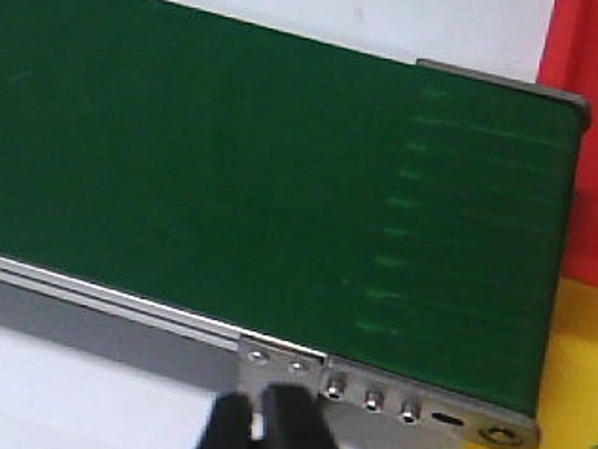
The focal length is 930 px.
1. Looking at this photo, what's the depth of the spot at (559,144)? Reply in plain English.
Estimated at 39.7 cm.
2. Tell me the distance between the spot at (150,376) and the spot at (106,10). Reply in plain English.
16.8 cm or so.
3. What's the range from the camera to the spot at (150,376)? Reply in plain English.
The depth is 40.7 cm.
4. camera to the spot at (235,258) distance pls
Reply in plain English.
Close to 36.1 cm.
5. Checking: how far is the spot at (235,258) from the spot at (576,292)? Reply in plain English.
About 15.3 cm apart.
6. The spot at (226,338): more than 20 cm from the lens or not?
Yes.
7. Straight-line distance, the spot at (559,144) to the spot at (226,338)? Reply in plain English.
approx 16.3 cm
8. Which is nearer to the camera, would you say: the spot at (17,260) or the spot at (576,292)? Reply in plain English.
The spot at (17,260) is closest.
